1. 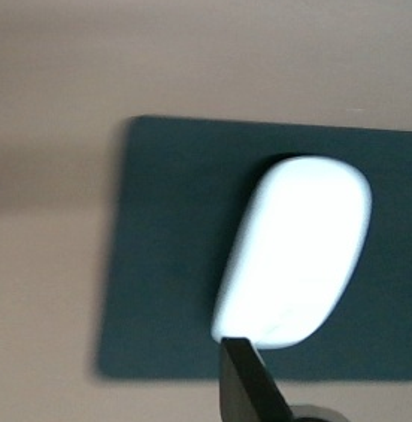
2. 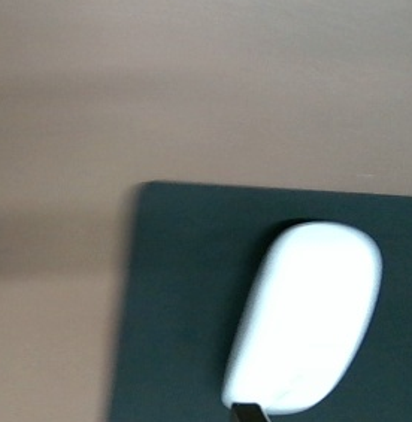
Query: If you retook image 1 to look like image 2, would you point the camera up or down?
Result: up
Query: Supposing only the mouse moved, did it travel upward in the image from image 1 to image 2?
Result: no
